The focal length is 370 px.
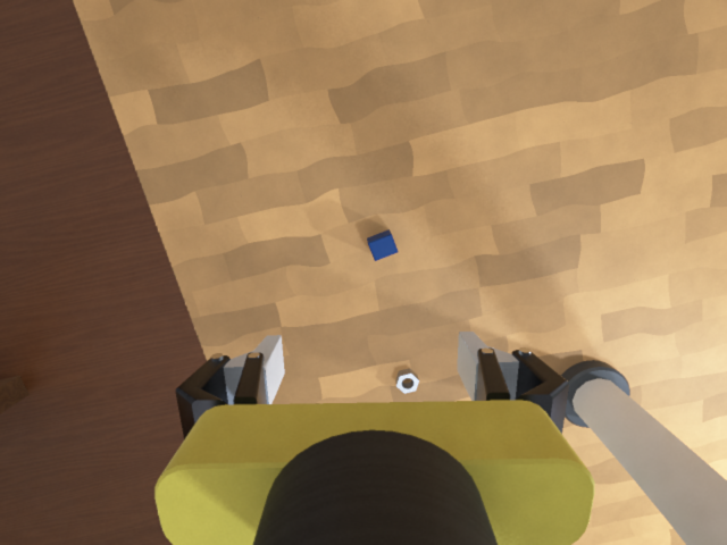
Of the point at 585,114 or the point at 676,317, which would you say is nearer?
the point at 585,114

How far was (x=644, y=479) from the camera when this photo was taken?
0.342m

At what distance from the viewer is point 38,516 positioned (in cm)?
143.2

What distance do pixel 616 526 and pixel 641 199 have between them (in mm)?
485

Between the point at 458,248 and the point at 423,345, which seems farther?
the point at 423,345

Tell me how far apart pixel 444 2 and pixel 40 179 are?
1273 millimetres

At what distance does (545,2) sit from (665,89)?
0.160m

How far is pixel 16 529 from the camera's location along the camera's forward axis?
144.9cm

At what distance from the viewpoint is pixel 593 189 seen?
424 mm

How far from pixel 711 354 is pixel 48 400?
1.791 m

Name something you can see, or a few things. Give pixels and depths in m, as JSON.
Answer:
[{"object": "nut", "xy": [407, 375], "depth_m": 0.470}, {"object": "block", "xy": [382, 245], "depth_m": 0.405}]

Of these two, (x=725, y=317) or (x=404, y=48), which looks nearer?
(x=404, y=48)

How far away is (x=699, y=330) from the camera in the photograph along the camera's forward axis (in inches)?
18.59

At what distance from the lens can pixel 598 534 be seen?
21.99 inches

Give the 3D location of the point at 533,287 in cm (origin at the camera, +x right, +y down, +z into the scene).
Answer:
(20.8, 1.9, 45.5)

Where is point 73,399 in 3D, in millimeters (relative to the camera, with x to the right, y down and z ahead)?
(-1017, 444, 1299)

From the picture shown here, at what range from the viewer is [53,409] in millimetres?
1309

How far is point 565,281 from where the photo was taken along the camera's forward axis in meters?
0.453
